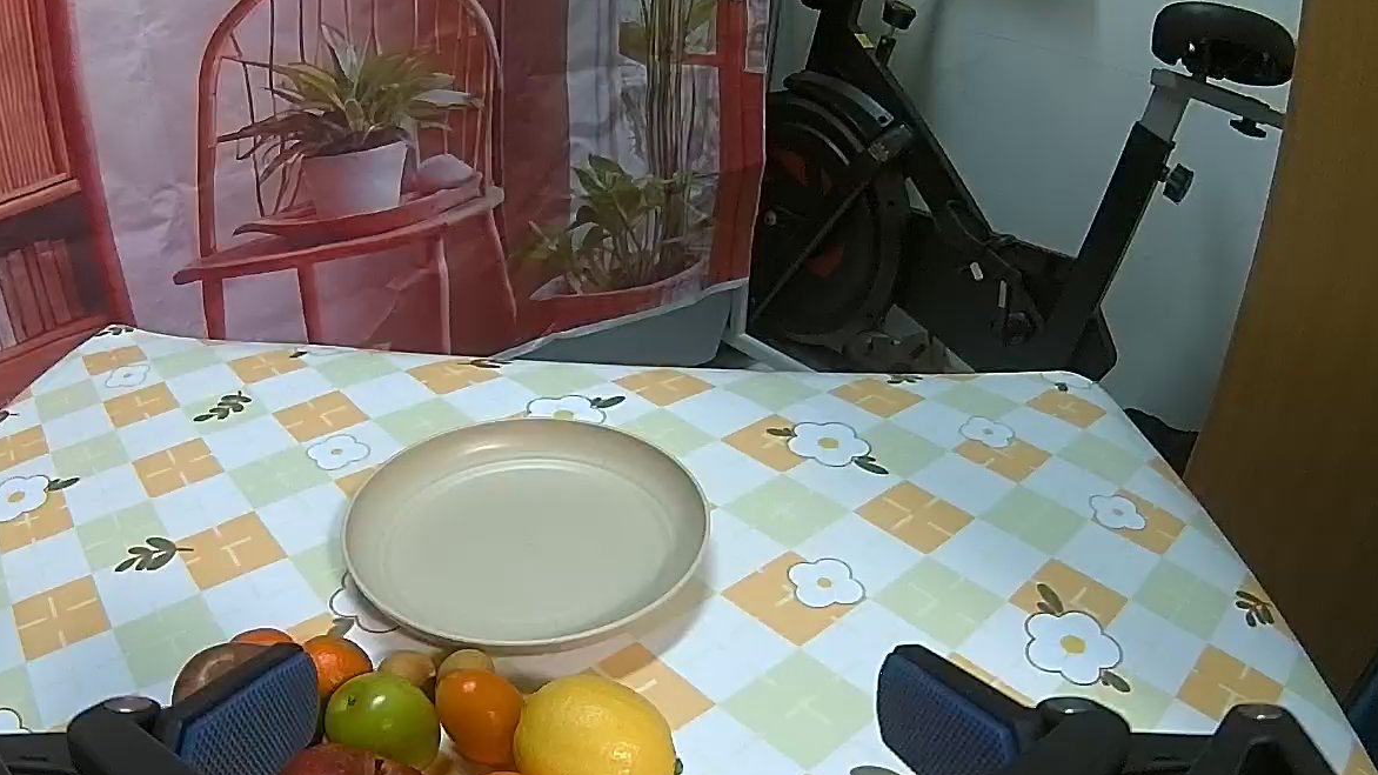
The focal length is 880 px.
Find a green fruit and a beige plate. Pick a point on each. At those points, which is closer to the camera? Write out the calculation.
Green fruit: at (379, 714), depth ≈ 33.0 cm
Beige plate: at (510, 533), depth ≈ 48.6 cm
Depths: 33.0 < 48.6
Answer: green fruit
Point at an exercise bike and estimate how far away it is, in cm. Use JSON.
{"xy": [849, 252], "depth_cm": 144.9}
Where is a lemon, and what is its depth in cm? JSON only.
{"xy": [595, 746], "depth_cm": 31.5}
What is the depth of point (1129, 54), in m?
1.141
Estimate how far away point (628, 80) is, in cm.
121.4
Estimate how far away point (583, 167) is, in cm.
123.8
